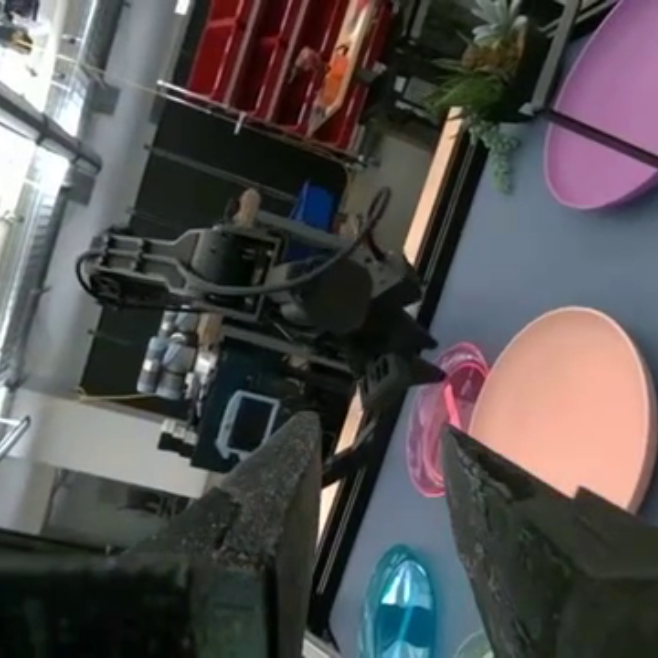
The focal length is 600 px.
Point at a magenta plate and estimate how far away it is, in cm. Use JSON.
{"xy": [445, 401], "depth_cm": 63.3}
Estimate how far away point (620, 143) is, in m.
0.26
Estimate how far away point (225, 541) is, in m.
0.06
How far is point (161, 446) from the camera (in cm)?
295.8
